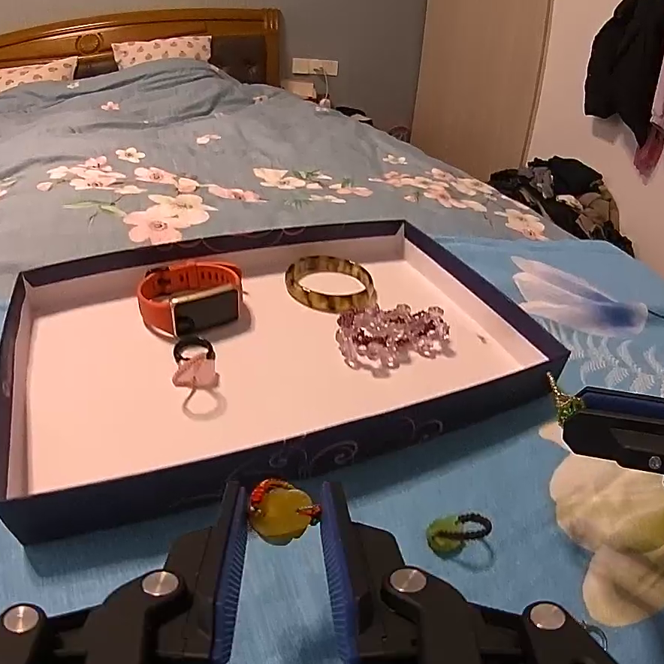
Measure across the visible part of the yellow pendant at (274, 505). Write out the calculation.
Actual span ≈ 1.9 cm
Endpoints: (256, 484), (300, 535)
Span in pixels = sqrt((300 - 256)^2 + (535 - 484)^2) = 67 px
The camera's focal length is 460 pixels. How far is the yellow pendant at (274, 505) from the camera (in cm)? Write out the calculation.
Depth = focal length * actual span / span in pixels = 460 * 1.9 / 67 = 13.0 cm
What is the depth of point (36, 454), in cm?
19.6
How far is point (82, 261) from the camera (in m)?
0.283
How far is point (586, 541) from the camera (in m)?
0.173
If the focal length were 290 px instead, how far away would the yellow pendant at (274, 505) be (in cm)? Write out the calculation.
Depth = focal length * actual span / span in pixels = 290 * 1.9 / 67 = 8.2 cm
